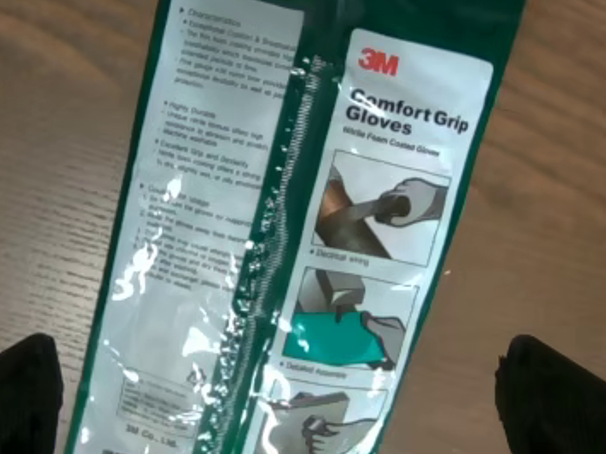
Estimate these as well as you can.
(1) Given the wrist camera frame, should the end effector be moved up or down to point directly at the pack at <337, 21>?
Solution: up
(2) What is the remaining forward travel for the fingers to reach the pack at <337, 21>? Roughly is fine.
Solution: about 145 millimetres
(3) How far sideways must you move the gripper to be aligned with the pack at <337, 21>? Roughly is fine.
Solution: right by 23 millimetres
